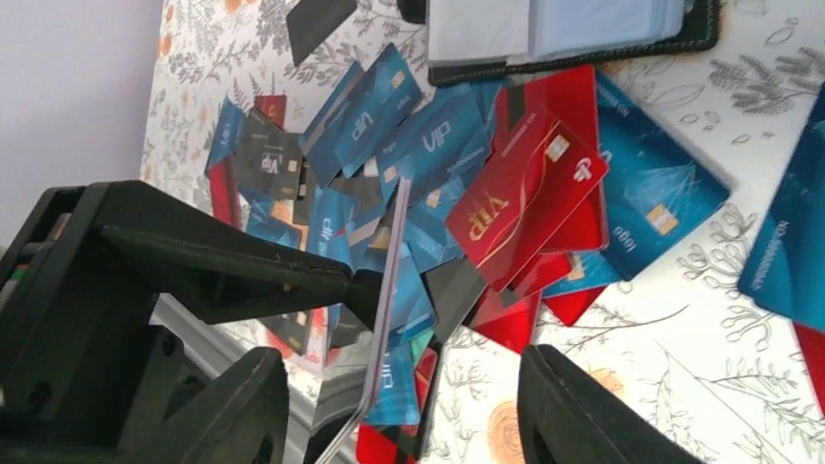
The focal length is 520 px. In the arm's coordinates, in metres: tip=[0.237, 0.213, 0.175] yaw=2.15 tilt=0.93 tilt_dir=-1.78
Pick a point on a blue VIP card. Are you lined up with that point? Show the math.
Blue VIP card: pixel (384, 98)
Spot straight below the gripper: (695, 315)
Gap right in the picture ≈ -0.180 m
Gap up in the picture ≈ 0.134 m
Picture right, in the arm's axes = (cos(yaw), sin(yaw)) = (cos(2.15), sin(2.15)) = (-0.547, 0.837)
Picture up, in the arm's axes = (-sin(yaw), cos(yaw)) = (-0.837, -0.547)
Move = gap right × picture right + gap up × picture up = -0.180 × (-0.547, 0.837) + 0.134 × (-0.837, -0.547) = (-0.014, -0.224) m
New position = tip + move = (0.237, 0.213) + (-0.014, -0.224) = (0.223, -0.011) m
Distance to move = √((-0.014)² + (-0.224)²) = 0.224 m
Lined up (within 0.02 m)? 0.224 ≥ 0.02, so no
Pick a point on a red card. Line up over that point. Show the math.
Red card: pixel (537, 179)
Spot straight below the gripper: (695, 315)
Gap right in the picture ≈ -0.063 m
Gap up in the picture ≈ 0.063 m
Picture right, in the arm's axes = (cos(yaw), sin(yaw)) = (cos(2.15), sin(2.15)) = (-0.547, 0.837)
Picture up, in the arm's axes = (-sin(yaw), cos(yaw)) = (-0.837, -0.547)
Move = gap right × picture right + gap up × picture up = -0.063 × (-0.547, 0.837) + 0.063 × (-0.837, -0.547) = (-0.018, -0.087) m
New position = tip + move = (0.237, 0.213) + (-0.018, -0.087) = (0.219, 0.126) m
Distance to move = √((-0.018)² + (-0.087)²) = 0.089 m
Lined up already (within 0.02 m)? 0.089 ≥ 0.02, so no
